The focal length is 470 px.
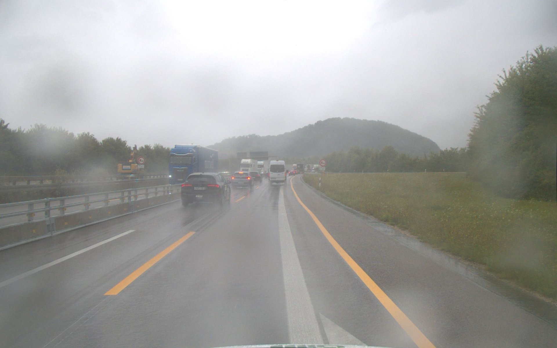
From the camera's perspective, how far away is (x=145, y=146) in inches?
1864

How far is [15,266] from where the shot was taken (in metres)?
9.81

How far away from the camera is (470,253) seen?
893 cm

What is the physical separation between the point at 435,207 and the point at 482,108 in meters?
32.0

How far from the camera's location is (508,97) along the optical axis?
40591 millimetres

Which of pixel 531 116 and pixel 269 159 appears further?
pixel 269 159

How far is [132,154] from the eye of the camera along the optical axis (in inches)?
1851

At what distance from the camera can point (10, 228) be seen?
868cm

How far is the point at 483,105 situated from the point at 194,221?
4857 cm

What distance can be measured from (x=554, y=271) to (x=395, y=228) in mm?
6818

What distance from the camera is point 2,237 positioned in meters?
9.09

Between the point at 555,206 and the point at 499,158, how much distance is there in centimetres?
909

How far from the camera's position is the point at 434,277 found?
6954mm

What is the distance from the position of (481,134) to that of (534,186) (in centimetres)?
2267

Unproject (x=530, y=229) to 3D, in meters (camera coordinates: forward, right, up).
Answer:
(14.65, 7.74, -1.73)

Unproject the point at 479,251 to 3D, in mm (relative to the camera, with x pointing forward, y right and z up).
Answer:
(8726, 3654, -1430)

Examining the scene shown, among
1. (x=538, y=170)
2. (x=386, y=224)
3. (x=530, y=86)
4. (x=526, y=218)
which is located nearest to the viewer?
(x=386, y=224)

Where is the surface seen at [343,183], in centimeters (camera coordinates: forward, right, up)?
(4778, 617, -117)

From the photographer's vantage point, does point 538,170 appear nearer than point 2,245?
No

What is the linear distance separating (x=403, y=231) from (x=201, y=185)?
8731 millimetres

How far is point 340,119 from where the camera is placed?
156 ft

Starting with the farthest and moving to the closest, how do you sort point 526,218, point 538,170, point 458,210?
point 538,170, point 458,210, point 526,218

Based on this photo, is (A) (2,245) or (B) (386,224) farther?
(B) (386,224)
